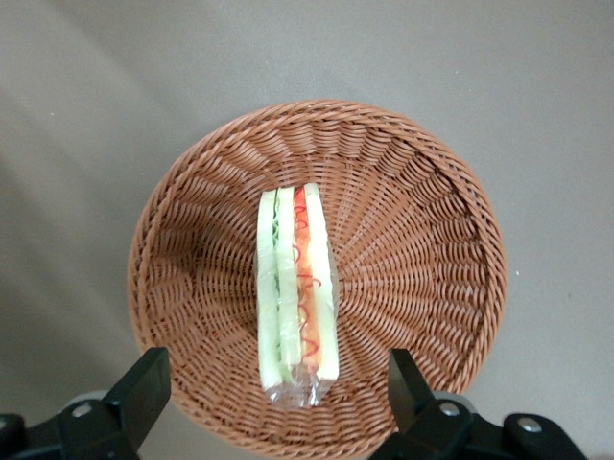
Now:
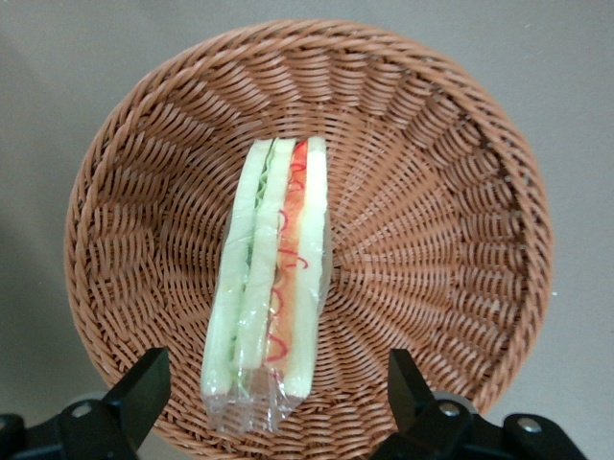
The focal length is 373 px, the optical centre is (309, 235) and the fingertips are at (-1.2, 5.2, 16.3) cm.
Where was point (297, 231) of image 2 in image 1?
[309, 259]
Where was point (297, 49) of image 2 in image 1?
[288, 124]
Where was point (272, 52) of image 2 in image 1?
[269, 129]
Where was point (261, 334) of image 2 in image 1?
[298, 339]
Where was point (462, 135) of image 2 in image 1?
[419, 165]
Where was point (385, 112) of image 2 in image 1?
[359, 155]
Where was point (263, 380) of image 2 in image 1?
[305, 371]
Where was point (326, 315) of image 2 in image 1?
[339, 319]
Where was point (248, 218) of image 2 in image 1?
[271, 255]
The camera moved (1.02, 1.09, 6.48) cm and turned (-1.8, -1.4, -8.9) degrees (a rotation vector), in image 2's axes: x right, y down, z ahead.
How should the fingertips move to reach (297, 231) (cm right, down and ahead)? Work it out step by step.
Same point in image 1: (309, 259)
Lens distortion: small
Corrected for the turn = (309, 259) rotated by (1.8, 1.4, 8.9) degrees = (315, 248)
Parallax in x = 315 - 297 = 18 px
Pixels from centre = 315 - 309 = 6 px
Depth = (focal length · move right - pixels from centre · move ahead) / parallax = (373 · 1.02 - 6 · 6.48) / 18 = (380.46 - 38.88) / 18 = 341.58 / 18 = 19.0 cm
Right of the camera = (x - centre x) · depth / focal length = (297 - 309) · 19.0 / 373 = -0.6 cm
Down from the camera = (y - centre y) · depth / focal length = (231 - 235) · 19.0 / 373 = -0.2 cm
From the fingertips = (right, down, depth) - fingertips = (-0.6, -0.2, 19.0) - (-1.2, 5.2, 16.3) = (0.6, -5.4, 2.7) cm
Would the fingertips close on that exact spot? no
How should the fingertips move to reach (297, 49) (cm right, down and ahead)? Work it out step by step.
Same point in image 1: (288, 124)
Lens distortion: small
Corrected for the turn = (288, 124) rotated by (1.8, 1.4, 8.9) degrees = (315, 110)
Parallax in y = 110 - 49 = 61 px
Pixels from centre = 110 - 235 = -125 px
Depth = (focal length · move down - pixels from centre · move ahead) / parallax = (373 · 1.09 - (-125) · 6.48) / 61 = (406.57 - (-810)) / 61 = 1216.57 / 61 = 19.9 cm
Right of the camera = (x - centre x) · depth / focal length = (297 - 309) · 19.9 / 373 = -0.6 cm
Down from the camera = (y - centre y) · depth / focal length = (49 - 235) · 19.9 / 373 = -9.9 cm
From the fingertips = (right, down, depth) - fingertips = (-0.6, -9.9, 19.9) - (-1.2, 5.2, 16.3) = (0.6, -15.1, 3.6) cm
Would the fingertips close on that exact spot? no
